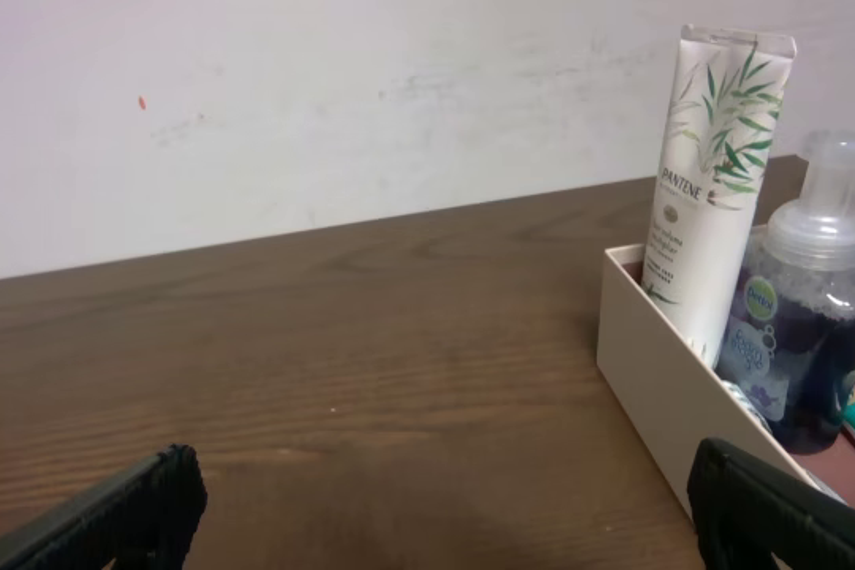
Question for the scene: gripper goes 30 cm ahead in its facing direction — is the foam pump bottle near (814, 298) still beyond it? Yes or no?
No.

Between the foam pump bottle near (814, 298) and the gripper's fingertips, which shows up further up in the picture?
The foam pump bottle near (814, 298).

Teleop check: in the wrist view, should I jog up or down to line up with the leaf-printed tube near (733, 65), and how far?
Up by 6.1 cm.

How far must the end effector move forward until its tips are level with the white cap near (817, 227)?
Around 15.6 cm.

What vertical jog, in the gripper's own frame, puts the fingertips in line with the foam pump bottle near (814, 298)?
Down by 3.8 cm.

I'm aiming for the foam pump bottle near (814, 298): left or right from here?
Right.

